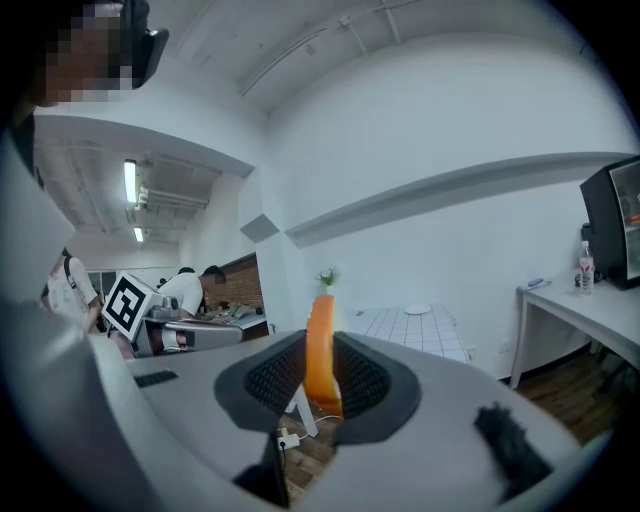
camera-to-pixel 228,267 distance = 197.4 centimeters
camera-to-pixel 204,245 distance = 226.4 centimeters
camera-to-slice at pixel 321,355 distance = 10.0 centimeters
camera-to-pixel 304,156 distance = 102.8 centimeters
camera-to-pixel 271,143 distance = 123.9 centimeters
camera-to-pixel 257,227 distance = 113.6 centimeters
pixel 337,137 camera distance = 88.0 centimeters
